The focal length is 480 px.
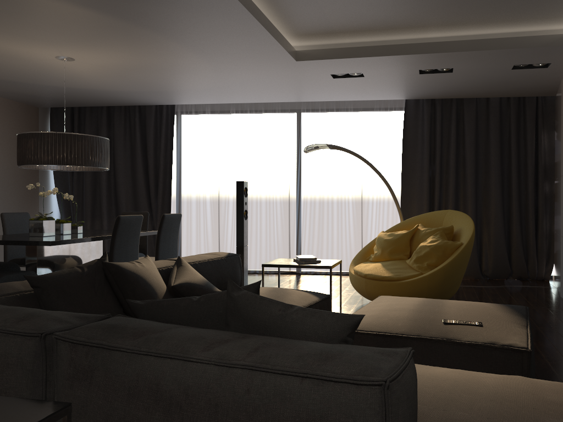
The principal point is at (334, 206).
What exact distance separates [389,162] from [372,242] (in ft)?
5.76

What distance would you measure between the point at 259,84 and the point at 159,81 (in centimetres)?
116

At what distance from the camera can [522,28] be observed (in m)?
4.45

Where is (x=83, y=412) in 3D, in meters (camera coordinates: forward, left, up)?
(1.36, 0.71, -0.58)

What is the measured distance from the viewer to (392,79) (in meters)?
5.58

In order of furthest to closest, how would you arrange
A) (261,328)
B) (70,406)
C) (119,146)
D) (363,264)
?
(119,146), (363,264), (261,328), (70,406)

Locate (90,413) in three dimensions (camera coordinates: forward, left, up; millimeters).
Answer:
(1344, 678, -576)

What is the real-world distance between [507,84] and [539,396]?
191 inches

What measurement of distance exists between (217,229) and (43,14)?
419cm

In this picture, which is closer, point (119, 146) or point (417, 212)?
point (417, 212)

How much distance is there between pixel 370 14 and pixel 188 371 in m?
3.59

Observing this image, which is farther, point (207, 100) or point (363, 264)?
point (207, 100)

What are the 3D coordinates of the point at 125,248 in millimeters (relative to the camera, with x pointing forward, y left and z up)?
(4244, 1840, -373)

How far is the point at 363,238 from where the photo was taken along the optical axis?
23.6 ft

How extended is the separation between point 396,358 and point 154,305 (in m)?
0.91

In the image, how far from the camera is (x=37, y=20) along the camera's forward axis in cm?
378

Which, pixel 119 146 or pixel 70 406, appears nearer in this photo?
pixel 70 406

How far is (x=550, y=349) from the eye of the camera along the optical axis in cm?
357

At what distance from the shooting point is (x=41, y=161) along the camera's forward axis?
4396 mm

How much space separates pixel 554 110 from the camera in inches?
257

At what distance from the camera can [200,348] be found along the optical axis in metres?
1.32

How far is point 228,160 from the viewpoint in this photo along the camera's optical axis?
7.44 meters

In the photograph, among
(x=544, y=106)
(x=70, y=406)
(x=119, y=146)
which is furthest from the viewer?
(x=119, y=146)
